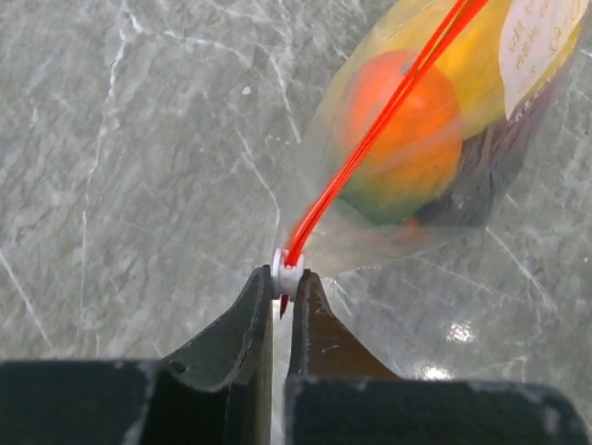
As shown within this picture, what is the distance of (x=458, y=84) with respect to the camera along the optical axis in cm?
19.1

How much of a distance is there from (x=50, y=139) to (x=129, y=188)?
0.288 ft

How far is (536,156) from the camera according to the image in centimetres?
38.5

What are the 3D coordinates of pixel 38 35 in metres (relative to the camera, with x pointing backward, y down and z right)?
(-0.440, -0.171, -0.236)

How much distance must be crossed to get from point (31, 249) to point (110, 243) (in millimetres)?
73

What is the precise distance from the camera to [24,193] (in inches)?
16.82

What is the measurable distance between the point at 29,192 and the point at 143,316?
15.2cm

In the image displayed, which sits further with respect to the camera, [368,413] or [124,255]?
[124,255]

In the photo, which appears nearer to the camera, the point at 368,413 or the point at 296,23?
the point at 368,413

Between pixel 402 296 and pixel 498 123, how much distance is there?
0.202 m

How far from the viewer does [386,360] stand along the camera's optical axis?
1.256ft

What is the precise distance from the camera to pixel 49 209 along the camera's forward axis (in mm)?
423

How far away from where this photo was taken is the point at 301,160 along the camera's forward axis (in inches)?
15.83

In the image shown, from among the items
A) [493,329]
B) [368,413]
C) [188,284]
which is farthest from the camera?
[188,284]

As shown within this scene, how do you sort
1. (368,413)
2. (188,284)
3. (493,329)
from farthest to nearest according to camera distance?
1. (188,284)
2. (493,329)
3. (368,413)

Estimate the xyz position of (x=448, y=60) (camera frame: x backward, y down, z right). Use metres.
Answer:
(-0.182, -0.063, 0.059)

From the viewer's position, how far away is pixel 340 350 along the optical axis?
8.6cm

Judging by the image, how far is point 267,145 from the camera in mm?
409

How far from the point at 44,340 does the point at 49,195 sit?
12.6 centimetres

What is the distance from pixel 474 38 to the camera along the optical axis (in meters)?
0.178

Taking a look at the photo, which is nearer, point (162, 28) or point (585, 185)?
point (585, 185)

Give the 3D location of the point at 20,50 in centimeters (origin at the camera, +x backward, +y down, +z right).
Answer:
(-44.0, -15.7, -25.3)

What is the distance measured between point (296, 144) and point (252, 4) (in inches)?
5.24
